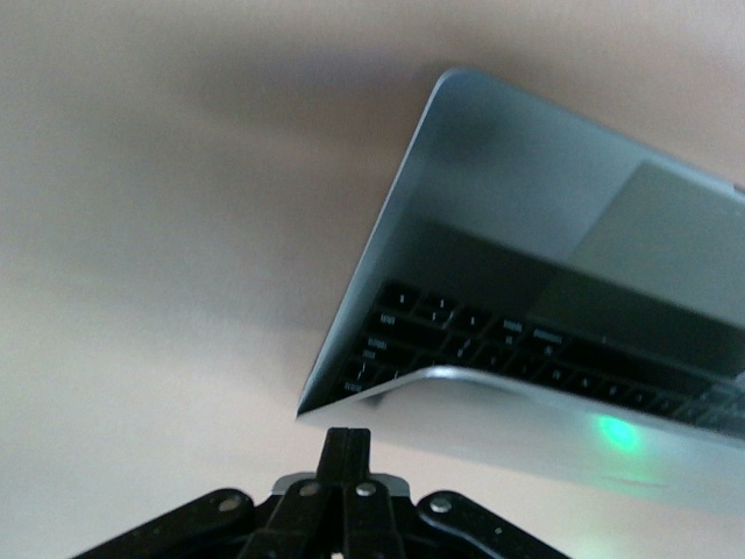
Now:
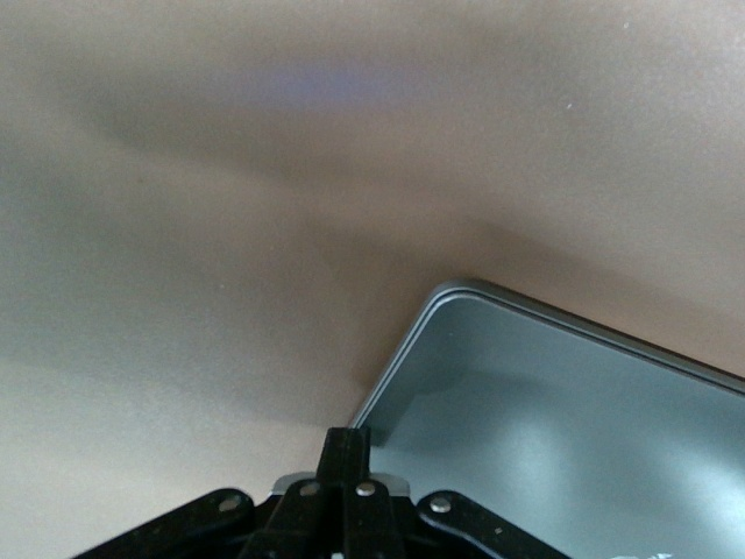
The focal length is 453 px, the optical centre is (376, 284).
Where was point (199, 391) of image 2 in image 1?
[240, 205]
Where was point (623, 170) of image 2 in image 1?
out of view
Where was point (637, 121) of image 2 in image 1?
out of view
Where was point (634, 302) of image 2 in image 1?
[608, 91]
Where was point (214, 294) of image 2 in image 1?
[254, 95]
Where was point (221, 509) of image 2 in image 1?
on the gripper
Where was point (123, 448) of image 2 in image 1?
[174, 273]
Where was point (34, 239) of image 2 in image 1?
[105, 44]
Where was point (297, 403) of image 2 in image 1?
[323, 214]
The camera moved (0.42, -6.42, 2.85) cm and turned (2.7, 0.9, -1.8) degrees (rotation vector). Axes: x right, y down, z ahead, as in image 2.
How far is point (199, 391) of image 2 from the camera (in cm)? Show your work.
Match in image 1: (240, 205)
Lens distortion: small
Without the rotation = (240, 205) rotated by (-2.7, -0.9, 1.8) degrees = (235, 222)
Parallax in y = 222 - 391 = -169 px
Pixels from centre = 222 - 284 = -62 px
Depth = (focal length * move down - pixels from centre * move ahead) / parallax = (453 * (-6.42) - (-62) * 2.85) / (-169) = (-2908.26 - (-176.7)) / (-169) = -2731.56 / (-169) = 16.2 cm
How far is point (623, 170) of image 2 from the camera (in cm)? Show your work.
Match in image 1: out of view, so can't triangulate
Estimated depth ≈ 11.2 cm
